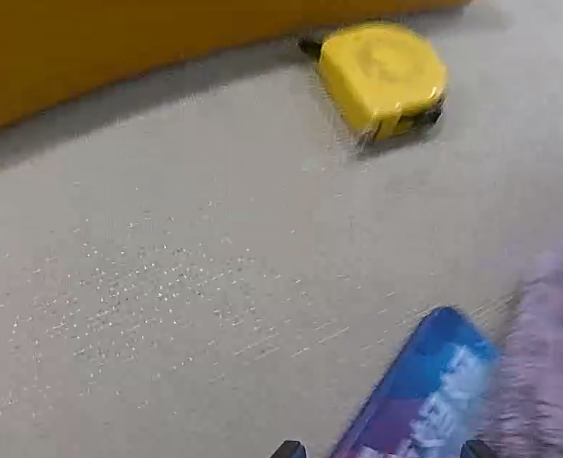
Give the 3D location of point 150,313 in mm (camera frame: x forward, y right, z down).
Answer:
(162, -41, 25)

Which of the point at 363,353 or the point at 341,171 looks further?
the point at 341,171

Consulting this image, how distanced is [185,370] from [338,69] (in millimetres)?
126

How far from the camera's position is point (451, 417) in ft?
0.477

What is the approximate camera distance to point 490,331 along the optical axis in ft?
0.550

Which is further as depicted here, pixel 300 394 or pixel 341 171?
pixel 341 171

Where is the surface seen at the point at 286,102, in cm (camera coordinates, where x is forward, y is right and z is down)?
(21.4, 0.1, -5.1)

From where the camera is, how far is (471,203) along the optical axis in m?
0.197

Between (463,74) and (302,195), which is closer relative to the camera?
(302,195)

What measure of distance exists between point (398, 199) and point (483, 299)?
0.157 feet

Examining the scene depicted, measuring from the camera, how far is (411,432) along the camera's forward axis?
14.2 centimetres

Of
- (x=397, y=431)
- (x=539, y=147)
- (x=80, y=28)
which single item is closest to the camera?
(x=397, y=431)

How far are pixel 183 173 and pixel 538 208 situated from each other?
0.138 meters

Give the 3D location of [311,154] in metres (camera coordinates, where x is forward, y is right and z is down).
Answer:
(0.201, 0.011, -0.028)

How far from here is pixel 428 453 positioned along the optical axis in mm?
139

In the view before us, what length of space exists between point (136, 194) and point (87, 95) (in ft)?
0.190

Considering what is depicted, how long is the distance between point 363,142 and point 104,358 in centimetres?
12.2

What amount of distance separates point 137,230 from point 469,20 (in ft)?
0.698

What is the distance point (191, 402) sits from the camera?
0.147m

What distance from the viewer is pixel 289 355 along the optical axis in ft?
0.515

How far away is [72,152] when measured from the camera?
19.5 cm

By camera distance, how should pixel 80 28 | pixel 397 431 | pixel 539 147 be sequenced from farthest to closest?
pixel 539 147 > pixel 80 28 > pixel 397 431

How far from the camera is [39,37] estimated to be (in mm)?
170
